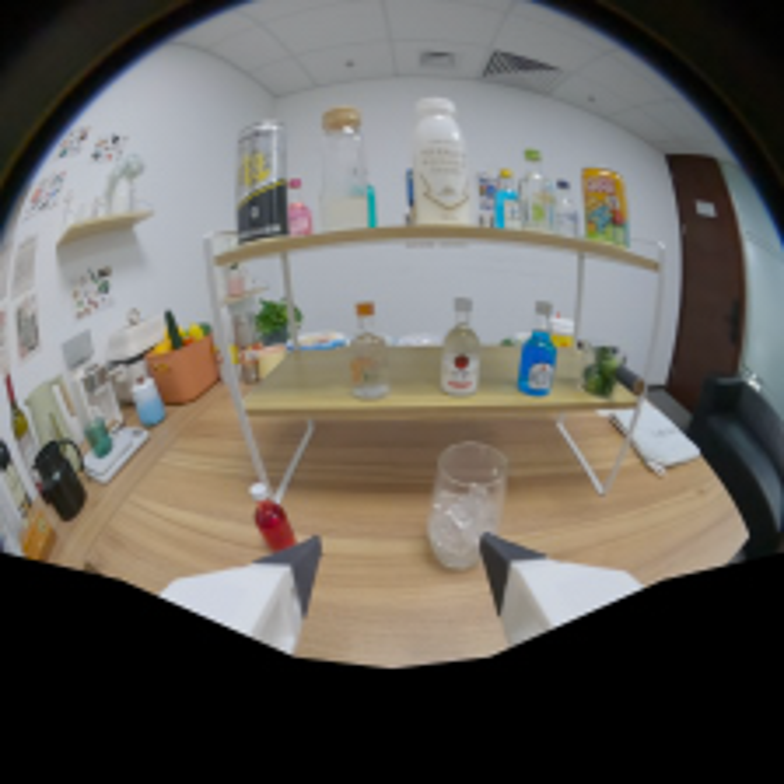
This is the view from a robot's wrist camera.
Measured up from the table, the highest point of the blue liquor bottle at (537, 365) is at 0.254 meters.
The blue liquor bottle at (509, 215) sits 0.309 meters from the camera.
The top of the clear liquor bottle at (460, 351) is 0.226 meters above the table.
